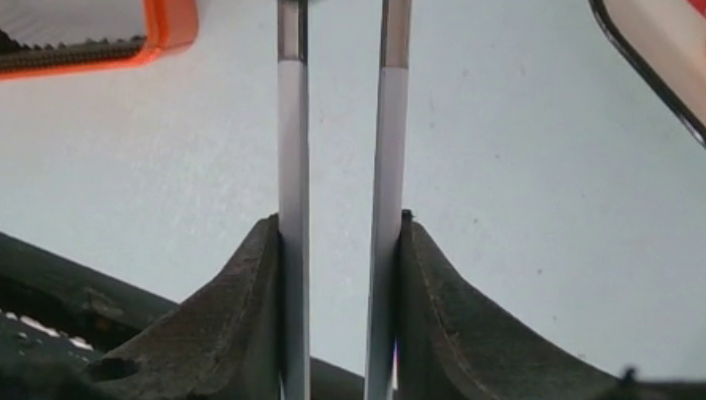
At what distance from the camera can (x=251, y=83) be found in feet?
1.044

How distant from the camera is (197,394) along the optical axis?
6.2 centimetres

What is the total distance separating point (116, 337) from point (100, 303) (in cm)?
2.0

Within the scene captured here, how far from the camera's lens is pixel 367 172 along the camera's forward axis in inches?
12.97

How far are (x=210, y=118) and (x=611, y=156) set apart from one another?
0.191 metres

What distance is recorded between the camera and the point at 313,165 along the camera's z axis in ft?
1.080

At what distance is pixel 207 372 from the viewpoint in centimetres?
7.3

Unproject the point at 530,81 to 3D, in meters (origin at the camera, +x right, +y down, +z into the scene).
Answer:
(0.082, -0.055, 0.313)

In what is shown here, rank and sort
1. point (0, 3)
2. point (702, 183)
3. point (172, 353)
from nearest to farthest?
1. point (172, 353)
2. point (0, 3)
3. point (702, 183)

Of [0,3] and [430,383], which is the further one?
[0,3]

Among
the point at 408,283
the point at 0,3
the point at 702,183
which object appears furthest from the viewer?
the point at 702,183

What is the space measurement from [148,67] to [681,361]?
0.991ft

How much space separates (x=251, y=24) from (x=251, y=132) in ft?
0.166

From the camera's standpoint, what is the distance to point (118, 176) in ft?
1.101

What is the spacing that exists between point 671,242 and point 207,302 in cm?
29.3

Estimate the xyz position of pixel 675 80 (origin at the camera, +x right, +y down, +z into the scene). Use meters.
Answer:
(0.146, -0.054, 0.306)

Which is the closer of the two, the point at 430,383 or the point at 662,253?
the point at 430,383

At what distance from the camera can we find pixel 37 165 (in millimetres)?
335

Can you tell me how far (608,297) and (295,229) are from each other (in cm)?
25.5

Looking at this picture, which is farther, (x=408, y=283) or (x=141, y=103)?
(x=141, y=103)

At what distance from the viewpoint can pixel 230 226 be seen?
34.1 cm

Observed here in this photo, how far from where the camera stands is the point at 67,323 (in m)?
0.359

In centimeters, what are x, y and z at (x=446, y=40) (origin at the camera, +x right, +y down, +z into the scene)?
(4.3, -7.3, 30.9)
